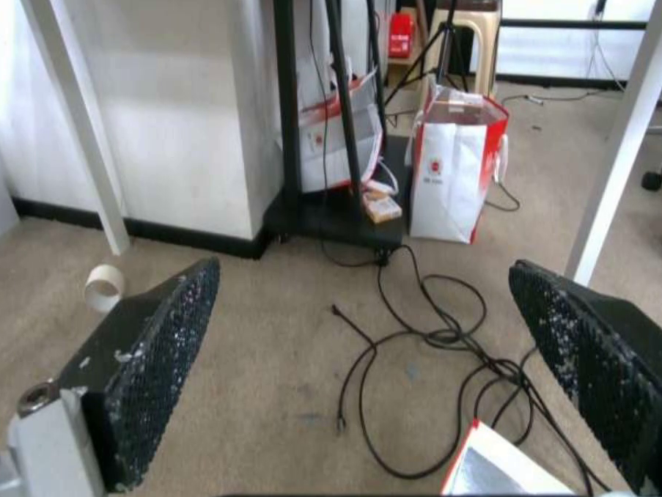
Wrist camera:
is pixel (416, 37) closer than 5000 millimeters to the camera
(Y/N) Y
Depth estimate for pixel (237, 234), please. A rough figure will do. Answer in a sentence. Measured from the camera, pixel (237, 234) is 1030 millimeters away.
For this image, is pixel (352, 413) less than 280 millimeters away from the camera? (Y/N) N
